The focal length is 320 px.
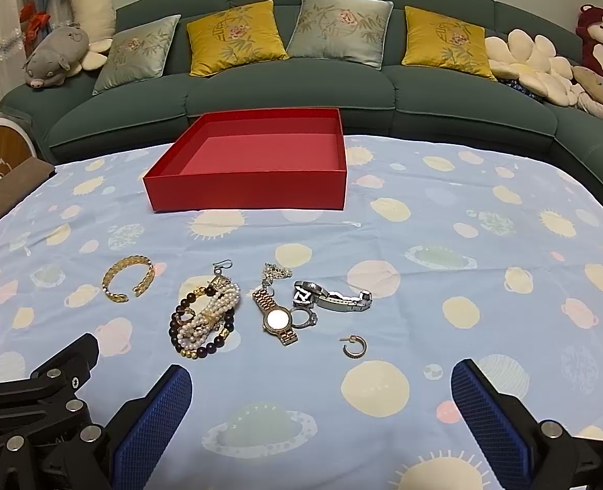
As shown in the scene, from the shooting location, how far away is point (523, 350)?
20.7cm

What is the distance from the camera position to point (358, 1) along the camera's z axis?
1105 millimetres

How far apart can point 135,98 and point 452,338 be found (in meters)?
1.27

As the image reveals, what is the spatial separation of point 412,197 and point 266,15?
4.384 feet

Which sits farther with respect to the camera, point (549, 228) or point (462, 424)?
point (549, 228)

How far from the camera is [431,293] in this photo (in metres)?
0.26

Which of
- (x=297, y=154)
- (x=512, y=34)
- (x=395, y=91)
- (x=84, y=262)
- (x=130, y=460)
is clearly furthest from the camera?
(x=512, y=34)

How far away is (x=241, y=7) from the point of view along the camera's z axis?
1.18m

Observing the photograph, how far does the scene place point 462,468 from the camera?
0.15m

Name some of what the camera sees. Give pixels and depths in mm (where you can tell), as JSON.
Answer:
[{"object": "gold cuff bracelet", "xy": [129, 278]}, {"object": "gold watch", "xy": [276, 318], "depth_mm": 240}, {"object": "empty red box", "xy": [246, 189], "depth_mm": 348}, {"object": "silver watch", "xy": [334, 297], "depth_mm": 256}, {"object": "small hoop earring", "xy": [353, 345]}]

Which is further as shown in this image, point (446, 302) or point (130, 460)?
point (446, 302)

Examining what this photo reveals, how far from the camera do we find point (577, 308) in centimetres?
23.2

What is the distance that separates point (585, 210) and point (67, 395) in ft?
2.10

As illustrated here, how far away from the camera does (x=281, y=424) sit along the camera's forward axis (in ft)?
0.60

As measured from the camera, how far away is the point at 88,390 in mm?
194

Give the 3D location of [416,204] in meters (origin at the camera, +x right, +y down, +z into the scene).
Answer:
(0.137, -0.050, 0.363)

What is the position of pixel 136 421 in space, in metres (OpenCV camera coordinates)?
(-0.047, 0.048, 0.070)

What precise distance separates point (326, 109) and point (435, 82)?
0.72 m
